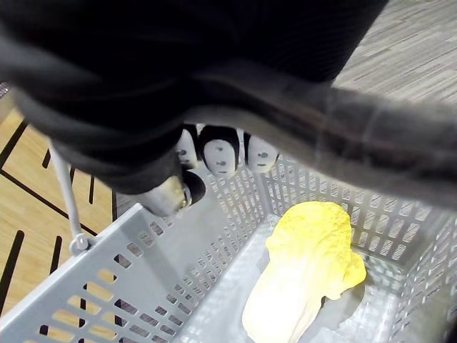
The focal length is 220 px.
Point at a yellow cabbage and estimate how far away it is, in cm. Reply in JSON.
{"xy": [306, 271], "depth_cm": 23.4}
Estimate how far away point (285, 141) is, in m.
0.065
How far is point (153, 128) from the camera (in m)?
0.065
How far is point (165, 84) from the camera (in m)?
0.056
